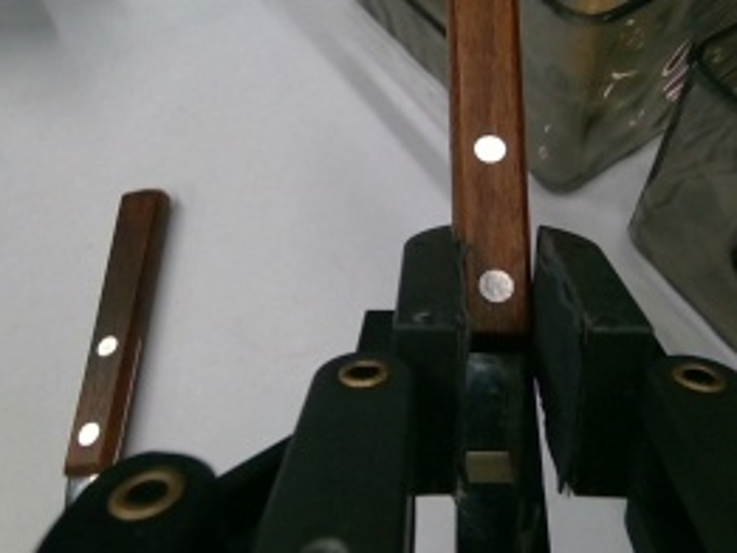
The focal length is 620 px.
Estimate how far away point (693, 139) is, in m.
0.151
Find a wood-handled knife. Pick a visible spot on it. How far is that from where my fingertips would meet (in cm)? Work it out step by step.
Where the fingertips would meet: pixel (482, 267), depth ~ 11.2 cm
Wood-handled knife: pixel (136, 246), depth ~ 20.6 cm
Ahead = object depth - fingertip depth = 20.6 - 11.2 = 9.4 cm
Right of the fingertips ~ -10.9 cm
Down from the fingertips ~ -0.1 cm
Total distance = sqrt(ahead**2 + right**2 + down**2) = sqrt(9.4**2 + (-10.9)**2 + (-0.1)**2) = 14.4 cm
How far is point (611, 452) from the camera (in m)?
0.072
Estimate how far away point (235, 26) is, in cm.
28.1
